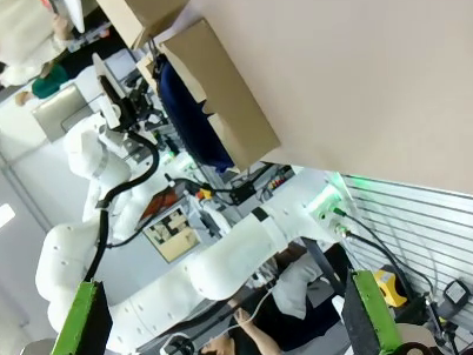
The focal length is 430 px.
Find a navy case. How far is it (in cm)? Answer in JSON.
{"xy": [182, 113], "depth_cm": 68.4}
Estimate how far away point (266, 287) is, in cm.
258.6
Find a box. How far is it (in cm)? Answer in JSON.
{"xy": [224, 94], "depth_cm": 65.4}
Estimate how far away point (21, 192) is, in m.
5.457
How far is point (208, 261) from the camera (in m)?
0.867
